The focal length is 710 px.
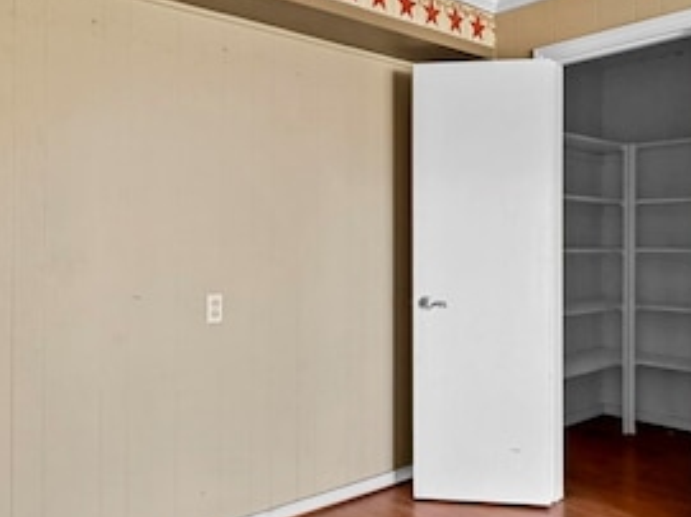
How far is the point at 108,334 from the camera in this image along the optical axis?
254 cm

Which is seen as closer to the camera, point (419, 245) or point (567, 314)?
point (419, 245)

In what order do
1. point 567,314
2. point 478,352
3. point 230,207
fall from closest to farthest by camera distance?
point 230,207 → point 478,352 → point 567,314

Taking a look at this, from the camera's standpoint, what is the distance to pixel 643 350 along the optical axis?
503 cm

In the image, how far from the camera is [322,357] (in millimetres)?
3330

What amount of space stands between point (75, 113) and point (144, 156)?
0.31 metres

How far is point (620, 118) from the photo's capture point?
5.12 metres

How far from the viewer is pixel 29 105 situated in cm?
230

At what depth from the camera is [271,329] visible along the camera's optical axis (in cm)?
310

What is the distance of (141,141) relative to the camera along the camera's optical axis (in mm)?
2612

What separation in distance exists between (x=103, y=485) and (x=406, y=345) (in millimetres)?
1715

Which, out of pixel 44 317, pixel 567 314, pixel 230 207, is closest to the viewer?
pixel 44 317

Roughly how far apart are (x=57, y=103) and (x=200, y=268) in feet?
2.78

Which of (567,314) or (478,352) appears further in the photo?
(567,314)

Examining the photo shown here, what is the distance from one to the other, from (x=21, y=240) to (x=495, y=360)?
220cm

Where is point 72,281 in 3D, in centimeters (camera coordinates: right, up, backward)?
(-98, -8, -244)

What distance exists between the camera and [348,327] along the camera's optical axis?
11.3 ft

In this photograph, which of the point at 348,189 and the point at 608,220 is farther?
the point at 608,220

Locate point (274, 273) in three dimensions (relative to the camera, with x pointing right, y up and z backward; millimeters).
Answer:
(-326, -65, -3105)

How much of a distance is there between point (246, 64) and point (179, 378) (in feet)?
4.38

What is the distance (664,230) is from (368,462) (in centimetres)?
268

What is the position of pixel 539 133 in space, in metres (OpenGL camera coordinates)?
(0.89, 0.59, -3.40)

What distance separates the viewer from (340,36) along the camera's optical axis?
3.25m
